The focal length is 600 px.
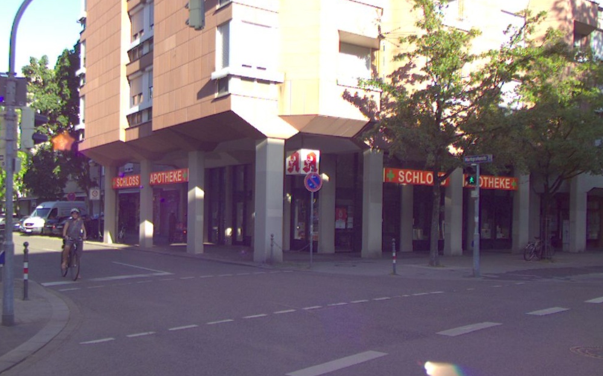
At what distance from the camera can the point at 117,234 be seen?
3762cm

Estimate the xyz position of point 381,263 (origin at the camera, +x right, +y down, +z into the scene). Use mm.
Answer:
(2596, 2419, 20553)

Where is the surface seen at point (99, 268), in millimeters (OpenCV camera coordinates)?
(-5711, 2188, 16243)

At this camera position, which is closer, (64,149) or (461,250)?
(461,250)

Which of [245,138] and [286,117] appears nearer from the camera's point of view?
[286,117]

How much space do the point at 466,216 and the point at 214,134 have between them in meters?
15.2

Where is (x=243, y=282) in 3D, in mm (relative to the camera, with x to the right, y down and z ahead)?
(-1328, 2076, 13534)

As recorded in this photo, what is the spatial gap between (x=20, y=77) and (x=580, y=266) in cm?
1983

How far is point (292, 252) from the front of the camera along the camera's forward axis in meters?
24.2

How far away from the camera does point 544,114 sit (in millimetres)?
22744

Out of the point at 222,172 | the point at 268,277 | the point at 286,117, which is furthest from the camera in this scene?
the point at 222,172

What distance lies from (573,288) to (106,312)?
1051 cm

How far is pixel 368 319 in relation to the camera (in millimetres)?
8977

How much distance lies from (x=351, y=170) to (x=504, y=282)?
18663 millimetres

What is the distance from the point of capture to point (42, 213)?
4367cm

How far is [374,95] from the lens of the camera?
22.6m

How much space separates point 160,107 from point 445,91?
1106 centimetres

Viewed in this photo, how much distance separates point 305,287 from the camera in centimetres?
1302

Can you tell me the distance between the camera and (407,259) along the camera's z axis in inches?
885

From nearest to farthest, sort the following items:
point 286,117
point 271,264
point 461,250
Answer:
point 271,264
point 286,117
point 461,250

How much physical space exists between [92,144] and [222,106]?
12981 millimetres

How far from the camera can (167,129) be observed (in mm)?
24035

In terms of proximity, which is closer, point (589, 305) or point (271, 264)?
point (589, 305)
